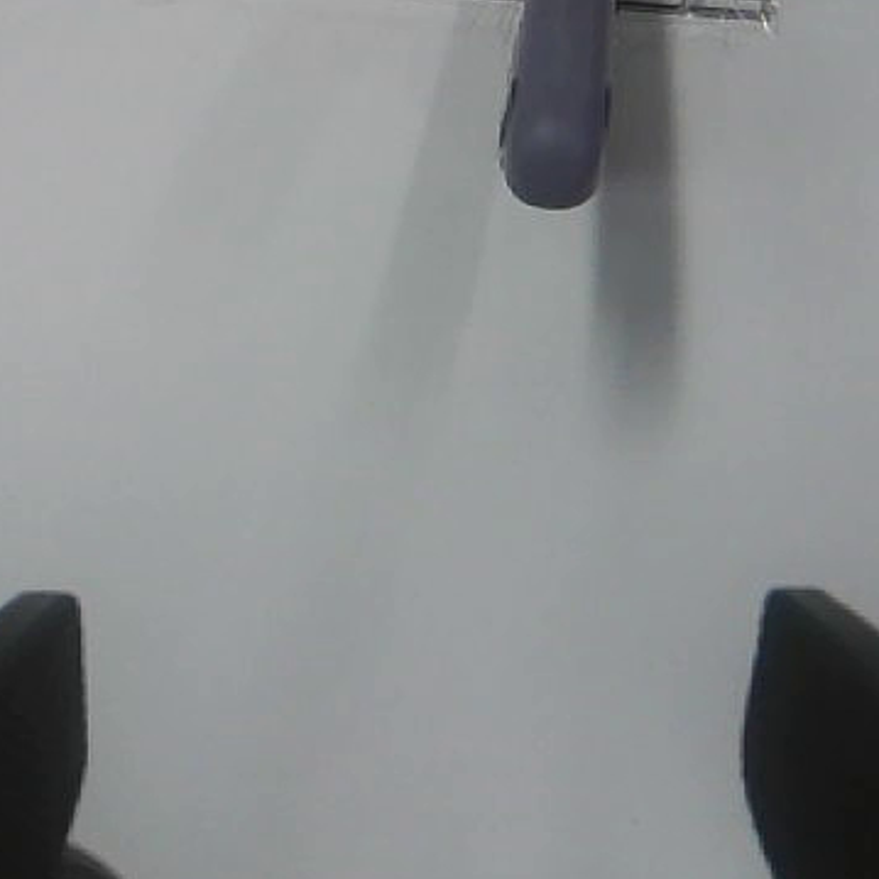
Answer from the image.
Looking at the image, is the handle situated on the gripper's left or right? Right
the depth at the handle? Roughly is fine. 310 mm
